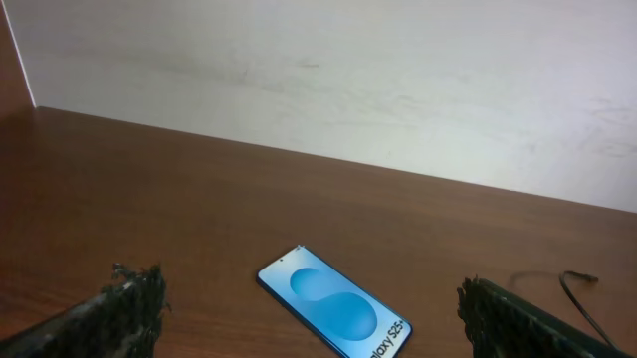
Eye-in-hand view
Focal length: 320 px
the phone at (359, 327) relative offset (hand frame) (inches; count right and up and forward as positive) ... 1.6, -7.7, 5.8
